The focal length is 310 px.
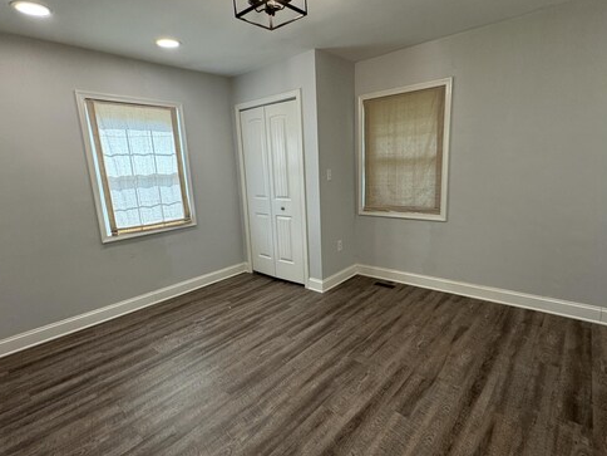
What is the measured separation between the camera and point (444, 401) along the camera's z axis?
5.91ft

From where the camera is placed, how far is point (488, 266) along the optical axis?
302 centimetres

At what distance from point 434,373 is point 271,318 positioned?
144 cm

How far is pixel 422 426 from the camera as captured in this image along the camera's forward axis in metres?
1.64

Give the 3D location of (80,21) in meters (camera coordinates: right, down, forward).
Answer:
(-1.58, -1.45, 2.25)

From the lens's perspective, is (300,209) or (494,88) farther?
(300,209)

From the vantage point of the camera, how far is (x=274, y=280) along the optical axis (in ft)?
12.7

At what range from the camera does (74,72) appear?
268 cm

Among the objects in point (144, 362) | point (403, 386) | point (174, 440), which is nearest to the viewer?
point (174, 440)

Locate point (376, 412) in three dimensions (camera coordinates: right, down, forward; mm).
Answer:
(412, 1042, 1746)

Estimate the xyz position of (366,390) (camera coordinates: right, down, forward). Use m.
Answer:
(0.39, 1.00, 1.92)

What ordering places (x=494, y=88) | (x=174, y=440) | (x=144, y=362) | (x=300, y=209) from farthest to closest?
1. (x=300, y=209)
2. (x=494, y=88)
3. (x=144, y=362)
4. (x=174, y=440)

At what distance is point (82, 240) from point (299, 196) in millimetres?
2109

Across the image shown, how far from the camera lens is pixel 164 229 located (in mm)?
3352

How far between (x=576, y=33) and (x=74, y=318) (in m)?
4.69

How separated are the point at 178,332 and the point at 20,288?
4.21ft

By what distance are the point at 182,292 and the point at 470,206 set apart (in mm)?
3180

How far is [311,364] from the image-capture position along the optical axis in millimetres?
2185

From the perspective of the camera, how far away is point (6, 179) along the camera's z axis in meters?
2.41

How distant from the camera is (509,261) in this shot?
290 centimetres

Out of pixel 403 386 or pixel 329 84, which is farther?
pixel 329 84

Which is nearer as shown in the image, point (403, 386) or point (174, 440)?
point (174, 440)

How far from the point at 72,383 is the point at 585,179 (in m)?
4.07
